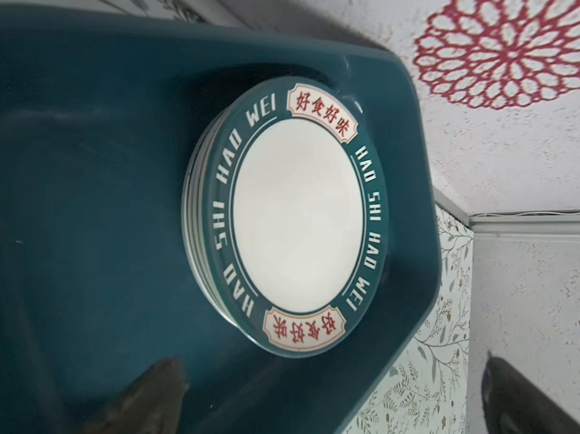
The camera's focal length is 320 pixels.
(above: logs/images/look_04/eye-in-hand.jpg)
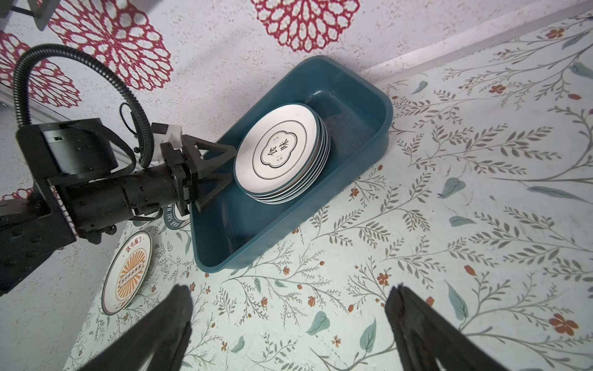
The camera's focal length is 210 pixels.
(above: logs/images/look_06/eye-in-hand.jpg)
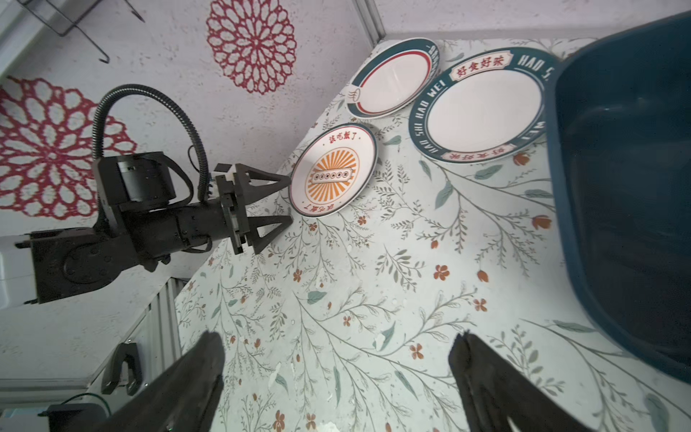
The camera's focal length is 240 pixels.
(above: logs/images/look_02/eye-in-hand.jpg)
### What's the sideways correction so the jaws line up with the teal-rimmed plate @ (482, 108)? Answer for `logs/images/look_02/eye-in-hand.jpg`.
The left/right displacement of the teal-rimmed plate @ (482, 108) relative to the tool tip is 19.5 cm to the right.

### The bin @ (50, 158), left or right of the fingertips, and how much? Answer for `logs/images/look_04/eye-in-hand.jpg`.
Centering the tool tip on the bin @ (50, 158) calls for a sideways translation of 14.3 cm to the left.

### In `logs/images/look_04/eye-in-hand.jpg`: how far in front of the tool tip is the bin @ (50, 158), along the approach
Counting only the direction the gripper points, the bin @ (50, 158) is ahead of the jaw tips by 9.5 cm.

